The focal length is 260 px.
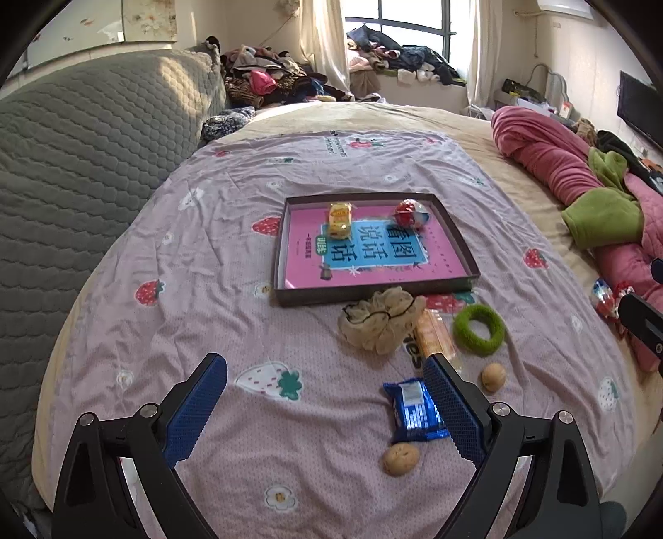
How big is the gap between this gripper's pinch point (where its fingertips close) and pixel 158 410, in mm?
87

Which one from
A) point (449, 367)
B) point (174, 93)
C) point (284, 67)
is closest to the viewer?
point (449, 367)

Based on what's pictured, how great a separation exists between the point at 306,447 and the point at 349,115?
1307 mm

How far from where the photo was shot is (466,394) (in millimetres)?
78

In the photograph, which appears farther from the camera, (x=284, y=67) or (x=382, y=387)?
(x=284, y=67)

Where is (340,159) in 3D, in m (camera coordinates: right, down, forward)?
(0.034, -0.339, 0.636)

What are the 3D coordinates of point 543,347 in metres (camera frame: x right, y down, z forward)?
(0.315, 0.092, 0.265)

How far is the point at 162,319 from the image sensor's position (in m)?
0.326

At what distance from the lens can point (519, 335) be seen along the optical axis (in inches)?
11.28

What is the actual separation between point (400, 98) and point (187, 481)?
3.119 m

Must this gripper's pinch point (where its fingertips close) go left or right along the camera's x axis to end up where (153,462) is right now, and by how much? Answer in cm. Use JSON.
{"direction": "left", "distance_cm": 4.7}

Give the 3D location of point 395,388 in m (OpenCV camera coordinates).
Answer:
(0.071, 0.109, 0.246)

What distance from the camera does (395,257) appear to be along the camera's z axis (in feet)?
1.330

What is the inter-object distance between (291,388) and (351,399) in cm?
6.9

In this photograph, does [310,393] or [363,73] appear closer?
[310,393]

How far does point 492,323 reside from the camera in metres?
0.296

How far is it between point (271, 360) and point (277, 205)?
342mm

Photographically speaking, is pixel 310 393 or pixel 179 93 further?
pixel 179 93

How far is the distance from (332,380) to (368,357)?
0.052m

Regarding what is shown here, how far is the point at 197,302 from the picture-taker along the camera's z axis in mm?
350

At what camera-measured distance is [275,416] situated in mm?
245

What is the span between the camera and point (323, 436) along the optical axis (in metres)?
0.232

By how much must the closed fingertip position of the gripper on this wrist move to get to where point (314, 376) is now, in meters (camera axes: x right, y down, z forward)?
(-0.015, 0.070, 0.150)

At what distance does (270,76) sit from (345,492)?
206.3 cm

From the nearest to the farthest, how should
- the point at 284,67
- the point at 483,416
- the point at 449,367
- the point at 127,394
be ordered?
the point at 483,416 → the point at 449,367 → the point at 127,394 → the point at 284,67

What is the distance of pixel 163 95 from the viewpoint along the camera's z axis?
659 millimetres

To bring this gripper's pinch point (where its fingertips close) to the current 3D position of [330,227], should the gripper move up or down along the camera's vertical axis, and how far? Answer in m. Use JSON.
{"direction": "up", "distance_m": 0.131}
